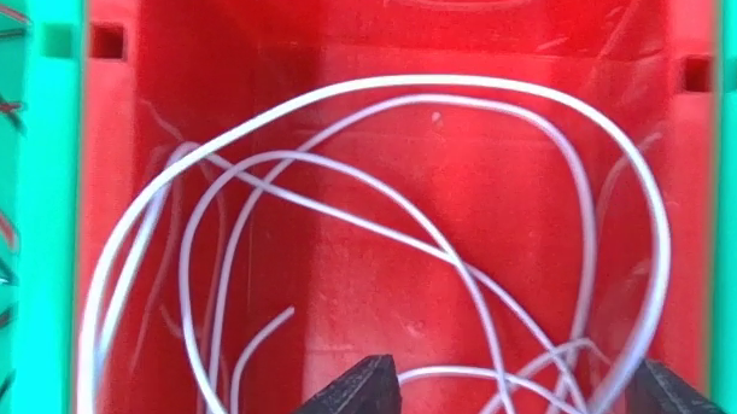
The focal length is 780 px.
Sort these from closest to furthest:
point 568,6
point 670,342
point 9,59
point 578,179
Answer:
point 670,342
point 568,6
point 578,179
point 9,59

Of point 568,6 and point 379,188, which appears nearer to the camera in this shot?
point 568,6

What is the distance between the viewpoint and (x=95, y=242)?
160 millimetres

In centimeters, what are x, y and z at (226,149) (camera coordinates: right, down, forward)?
(-3.5, -1.4, 21.4)

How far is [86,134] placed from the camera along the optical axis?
0.539 ft

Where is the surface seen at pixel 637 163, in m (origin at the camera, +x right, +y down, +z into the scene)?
(0.057, -0.010, 0.160)

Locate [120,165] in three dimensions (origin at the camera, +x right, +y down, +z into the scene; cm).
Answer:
(-4.7, -0.7, 16.3)

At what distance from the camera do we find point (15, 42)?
0.793ft

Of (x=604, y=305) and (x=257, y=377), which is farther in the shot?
(x=257, y=377)

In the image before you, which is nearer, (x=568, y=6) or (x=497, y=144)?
(x=568, y=6)

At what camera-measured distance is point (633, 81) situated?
0.18m

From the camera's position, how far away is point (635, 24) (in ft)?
0.59

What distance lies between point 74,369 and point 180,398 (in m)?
0.04

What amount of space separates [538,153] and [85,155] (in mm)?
120

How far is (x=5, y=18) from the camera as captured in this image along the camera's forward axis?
0.24m

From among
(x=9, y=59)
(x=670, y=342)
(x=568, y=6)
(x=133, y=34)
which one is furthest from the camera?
(x=9, y=59)

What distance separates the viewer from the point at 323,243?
0.756 feet

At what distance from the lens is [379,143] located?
232 mm

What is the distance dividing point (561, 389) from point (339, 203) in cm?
8.3

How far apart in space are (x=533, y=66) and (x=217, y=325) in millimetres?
113

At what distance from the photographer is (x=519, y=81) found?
8.84 inches

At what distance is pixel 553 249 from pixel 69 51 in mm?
129

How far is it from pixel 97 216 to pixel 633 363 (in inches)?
4.28
